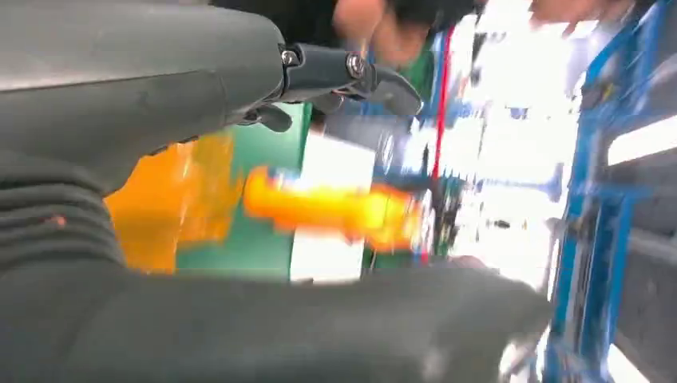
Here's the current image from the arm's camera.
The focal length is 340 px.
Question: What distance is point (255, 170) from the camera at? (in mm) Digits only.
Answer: 639

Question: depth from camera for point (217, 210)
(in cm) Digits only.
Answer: 54.4

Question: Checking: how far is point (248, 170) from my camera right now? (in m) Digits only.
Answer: 0.619

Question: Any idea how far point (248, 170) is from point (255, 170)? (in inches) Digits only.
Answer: 0.8

